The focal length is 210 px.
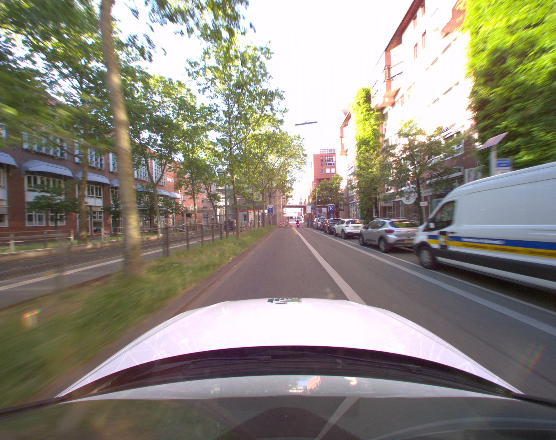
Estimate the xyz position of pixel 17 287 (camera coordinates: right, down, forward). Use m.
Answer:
(-5.07, 1.29, 3.98)

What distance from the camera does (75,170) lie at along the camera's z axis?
94.9 ft

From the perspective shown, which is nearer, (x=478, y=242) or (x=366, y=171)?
(x=478, y=242)

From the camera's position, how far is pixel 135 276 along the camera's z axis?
4737 millimetres

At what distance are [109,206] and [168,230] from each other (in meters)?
32.4

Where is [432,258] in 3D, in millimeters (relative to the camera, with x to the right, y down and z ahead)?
(4413, 1143, 6083)

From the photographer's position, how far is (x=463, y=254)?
4.91 meters

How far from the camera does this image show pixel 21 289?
389cm

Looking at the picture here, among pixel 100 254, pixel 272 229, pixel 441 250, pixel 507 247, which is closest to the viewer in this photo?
pixel 507 247

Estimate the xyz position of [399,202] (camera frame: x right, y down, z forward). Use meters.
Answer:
(13.90, -1.90, 24.51)

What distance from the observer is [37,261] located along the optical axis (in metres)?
9.40

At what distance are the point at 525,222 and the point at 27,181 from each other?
127 feet

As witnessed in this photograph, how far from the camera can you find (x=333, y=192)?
41559 mm

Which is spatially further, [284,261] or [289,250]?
[289,250]

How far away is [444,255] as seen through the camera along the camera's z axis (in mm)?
5596

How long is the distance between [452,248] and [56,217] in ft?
112

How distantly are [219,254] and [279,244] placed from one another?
581cm

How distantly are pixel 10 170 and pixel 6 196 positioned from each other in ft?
9.04

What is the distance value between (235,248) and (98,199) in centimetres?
3429

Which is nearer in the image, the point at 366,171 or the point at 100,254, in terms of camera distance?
the point at 100,254

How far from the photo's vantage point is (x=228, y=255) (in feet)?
26.3

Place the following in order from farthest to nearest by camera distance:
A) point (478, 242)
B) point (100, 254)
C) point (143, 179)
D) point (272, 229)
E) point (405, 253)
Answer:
point (143, 179) → point (272, 229) → point (100, 254) → point (405, 253) → point (478, 242)

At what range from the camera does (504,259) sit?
13.1ft
